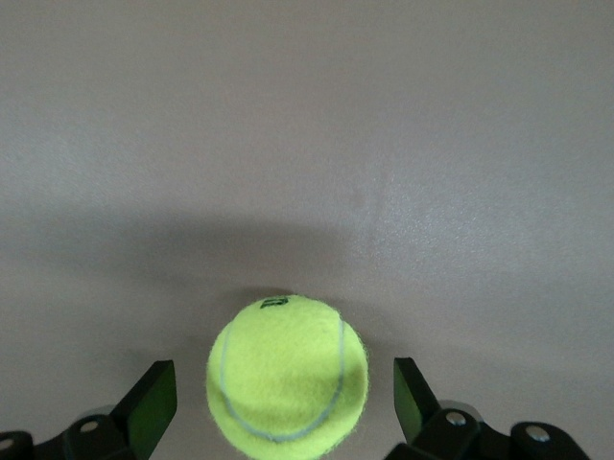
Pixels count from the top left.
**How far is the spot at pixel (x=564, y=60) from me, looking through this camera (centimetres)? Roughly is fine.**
approximately 19 centimetres

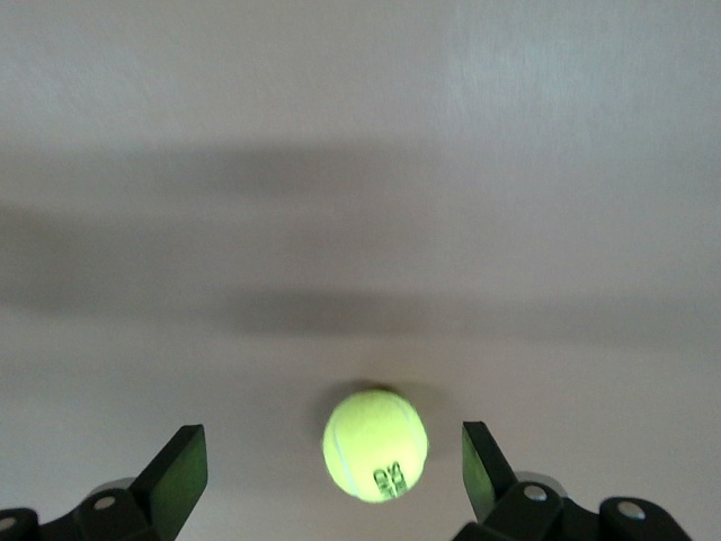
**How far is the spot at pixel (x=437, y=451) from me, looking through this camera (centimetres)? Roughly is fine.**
approximately 32 centimetres

